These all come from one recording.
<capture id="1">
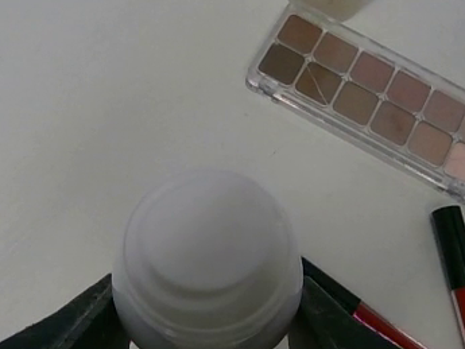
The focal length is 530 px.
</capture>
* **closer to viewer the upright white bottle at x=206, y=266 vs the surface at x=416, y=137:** upright white bottle at x=206, y=266
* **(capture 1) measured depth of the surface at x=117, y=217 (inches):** 9.3
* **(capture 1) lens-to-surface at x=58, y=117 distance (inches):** 9.8
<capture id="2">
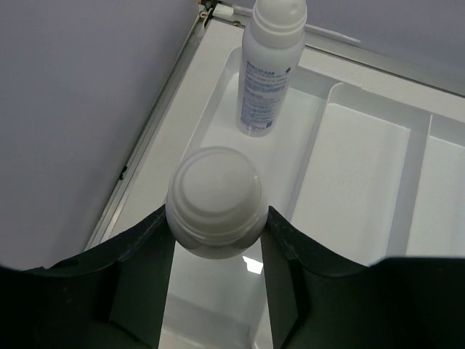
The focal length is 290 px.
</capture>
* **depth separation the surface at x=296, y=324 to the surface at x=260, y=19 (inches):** 3.8
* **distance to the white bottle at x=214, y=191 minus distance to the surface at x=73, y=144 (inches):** -5.0
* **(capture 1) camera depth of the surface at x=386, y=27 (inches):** 11.3
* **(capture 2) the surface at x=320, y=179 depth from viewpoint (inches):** 11.2
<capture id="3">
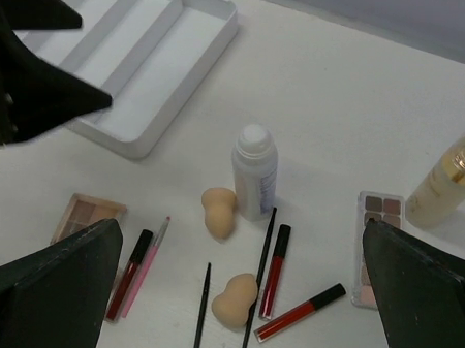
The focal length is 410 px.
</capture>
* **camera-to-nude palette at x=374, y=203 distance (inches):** 18.3
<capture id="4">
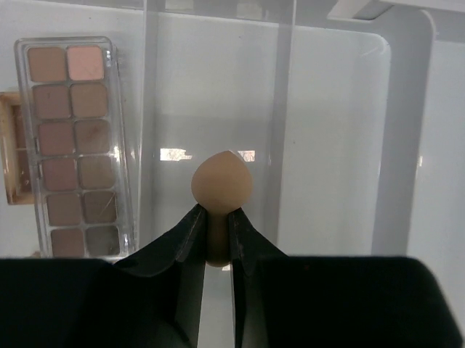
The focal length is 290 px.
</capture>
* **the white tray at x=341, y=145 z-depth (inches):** 7.7
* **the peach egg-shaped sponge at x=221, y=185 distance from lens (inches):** 5.1
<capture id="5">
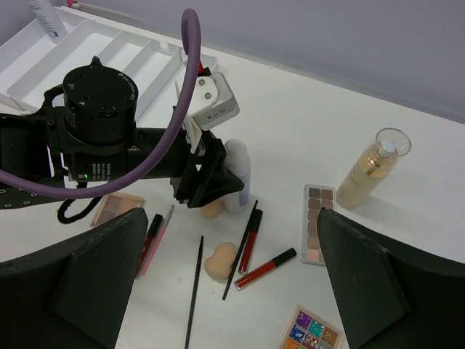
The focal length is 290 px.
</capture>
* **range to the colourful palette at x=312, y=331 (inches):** 15.0
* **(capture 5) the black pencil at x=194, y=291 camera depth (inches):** 16.1
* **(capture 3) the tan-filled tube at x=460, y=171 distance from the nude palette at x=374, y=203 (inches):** 5.1
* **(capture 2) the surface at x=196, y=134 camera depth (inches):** 11.2
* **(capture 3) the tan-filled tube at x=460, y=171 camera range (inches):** 13.6
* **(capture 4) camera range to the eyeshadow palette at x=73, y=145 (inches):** 6.6
